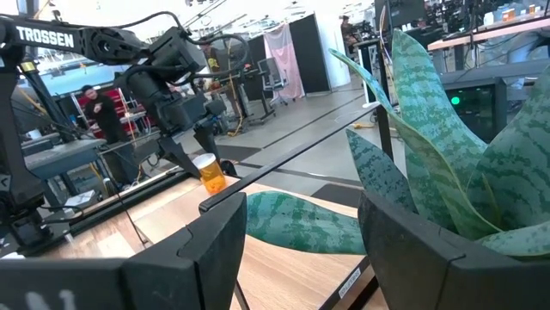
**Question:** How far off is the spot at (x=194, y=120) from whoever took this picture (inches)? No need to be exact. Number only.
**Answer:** 19

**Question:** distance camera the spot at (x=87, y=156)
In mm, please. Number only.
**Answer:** 1058

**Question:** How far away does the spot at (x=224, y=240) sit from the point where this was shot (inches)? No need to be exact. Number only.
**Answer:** 3

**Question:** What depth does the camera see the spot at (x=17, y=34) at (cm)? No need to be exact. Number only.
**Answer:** 45

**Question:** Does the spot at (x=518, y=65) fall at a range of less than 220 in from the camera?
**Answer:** yes

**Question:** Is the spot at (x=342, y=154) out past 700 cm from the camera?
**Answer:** no

